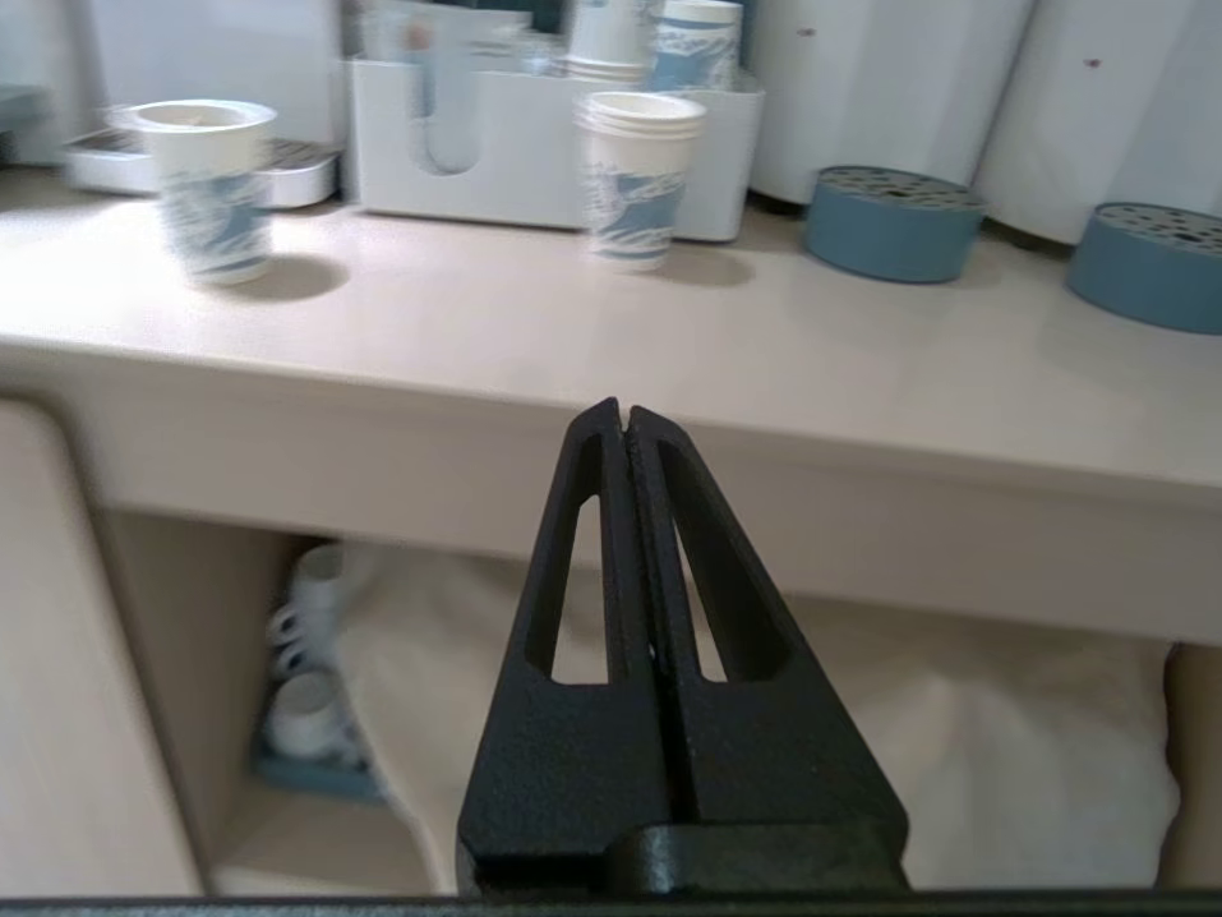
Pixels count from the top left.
Can you measure the soft white cloth seen at (x=1008, y=714) to the cup seen at (x=639, y=127)?

51.7 cm

What's the overall length of the cup seen at (x=639, y=127)?

10.8 cm

Jaw opening for the cup seen at (x=639, y=127)?

6.5 cm

